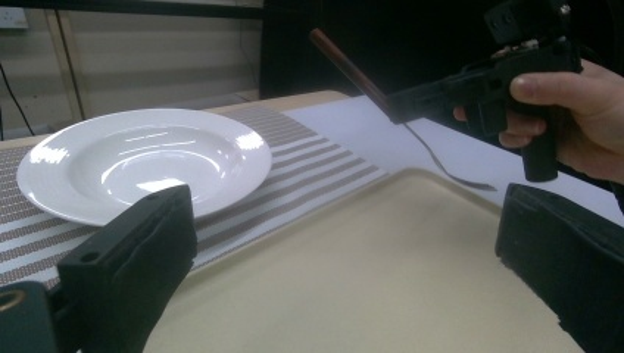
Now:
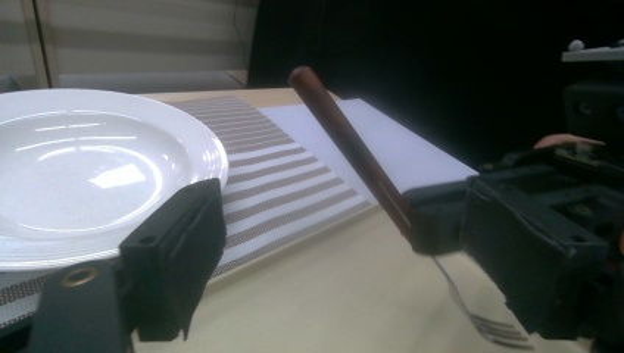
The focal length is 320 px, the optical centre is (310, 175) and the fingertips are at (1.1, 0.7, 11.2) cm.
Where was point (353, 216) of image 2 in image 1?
[376, 184]
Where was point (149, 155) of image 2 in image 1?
[206, 153]
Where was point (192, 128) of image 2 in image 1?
[237, 130]
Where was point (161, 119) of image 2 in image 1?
[212, 126]
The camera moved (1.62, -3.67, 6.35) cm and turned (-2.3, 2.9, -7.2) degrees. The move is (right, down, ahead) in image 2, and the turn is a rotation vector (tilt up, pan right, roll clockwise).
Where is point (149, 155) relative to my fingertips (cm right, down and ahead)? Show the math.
Same point in image 1: (206, 153)
Lens distortion: small
Corrected for the turn = (206, 153) rotated by (2.3, -2.9, 7.2) degrees = (192, 125)
Parallax in x = 192 − 149 = 43 px
Pixels from centre = 192 − 310 = -118 px
Depth = (focal length × move right − pixels from centre × move ahead) / parallax = (320 × 1.62 − (-118) × 6.35) / 43 = (518.4 − (-749.3)) / 43 = 1267.7 / 43 = 29.5 cm
Right of the camera ≈ -15.0 cm
Down from the camera ≈ -1.9 cm
From the fingertips = (right, down, depth) − fingertips = (-15.0, -1.9, 29.5) − (1.1, 0.7, 11.2) = (-16.1, -2.6, 18.3) cm
Between the fingers? no
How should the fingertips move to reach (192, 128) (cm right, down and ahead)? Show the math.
Same point in image 1: (237, 130)
Lens distortion: small
Corrected for the turn = (237, 130) rotated by (2.3, -2.9, 7.2) degrees = (226, 106)
Parallax in x = 226 − 192 = 34 px
Pixels from centre = 226 − 310 = -84 px
Depth = (focal length × move right − pixels from centre × move ahead) / parallax = (320 × 1.62 − (-84) × 6.35) / 34 = (518.4 − (-533.4)) / 34 = 1051.8 / 34 = 30.9 cm
Right of the camera = (x − centre x) × depth / focal length = (192 − 310) × 30.9 / 320 = -11.4 cm
Down from the camera = (y − centre y) × depth / focal length = (128 − 175) × 30.9 / 320 = -4.5 cm
From the fingertips = (right, down, depth) − fingertips = (-11.4, -4.5, 30.9) − (1.1, 0.7, 11.2) = (-12.5, -5.2, 19.7) cm
Between the fingers? no
